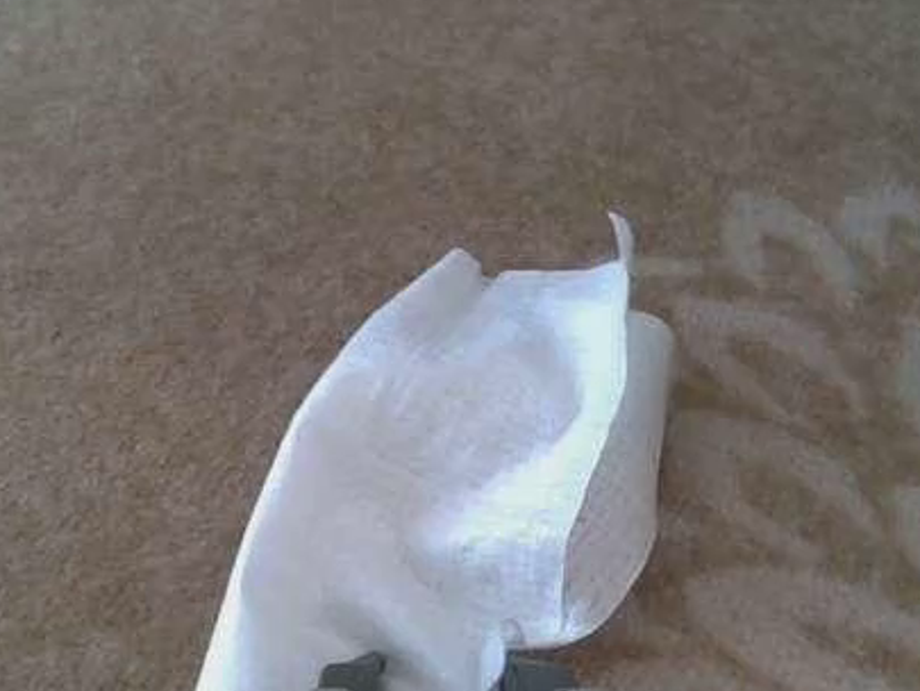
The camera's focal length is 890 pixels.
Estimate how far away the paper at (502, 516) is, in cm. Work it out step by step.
True span ≈ 10.0 cm
Endpoints: (281, 446), (647, 562)
Span in the image = √((647 - 281)² + (562 - 446)²) = 384 px
Depth = focal length × true span / span in the image = 890 × 10.0 / 384 = 23.2 cm
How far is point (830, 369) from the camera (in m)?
0.27
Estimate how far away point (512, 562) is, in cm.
21.9
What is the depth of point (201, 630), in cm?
23.3
